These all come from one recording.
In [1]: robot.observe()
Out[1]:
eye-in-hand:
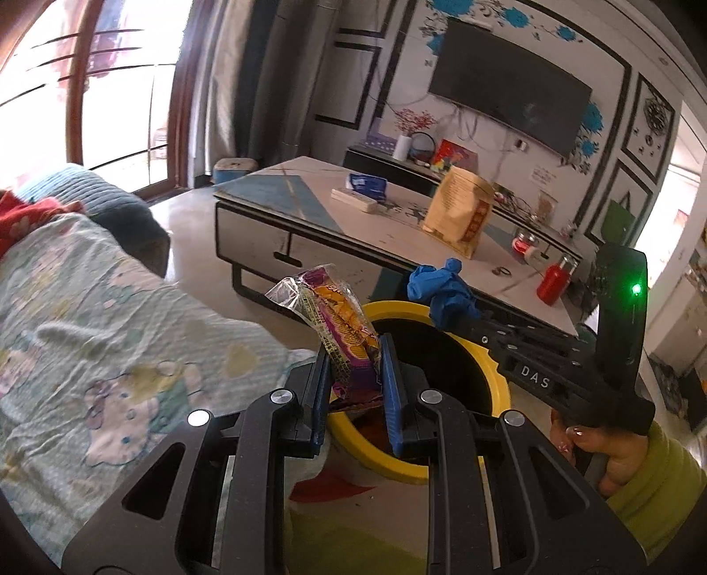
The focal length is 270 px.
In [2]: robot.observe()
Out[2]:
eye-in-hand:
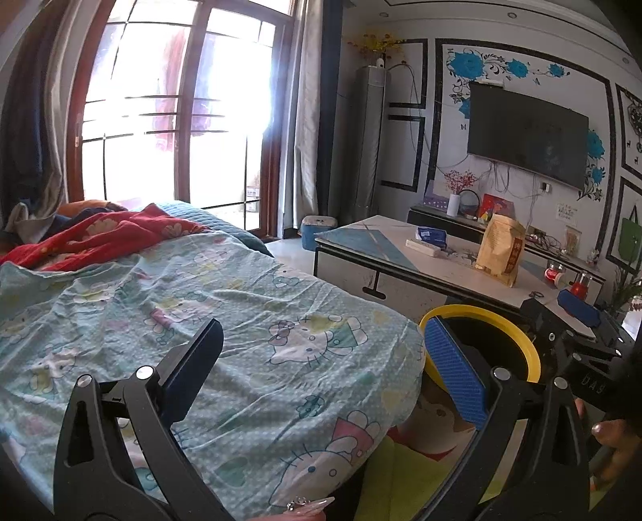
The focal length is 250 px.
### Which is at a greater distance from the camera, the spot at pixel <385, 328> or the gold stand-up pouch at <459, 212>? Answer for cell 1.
the gold stand-up pouch at <459, 212>

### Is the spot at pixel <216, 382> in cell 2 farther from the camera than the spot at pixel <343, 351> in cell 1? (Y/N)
Y

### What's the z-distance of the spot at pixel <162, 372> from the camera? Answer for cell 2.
6.4 cm

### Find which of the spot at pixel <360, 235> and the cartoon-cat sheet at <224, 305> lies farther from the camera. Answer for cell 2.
the spot at pixel <360, 235>

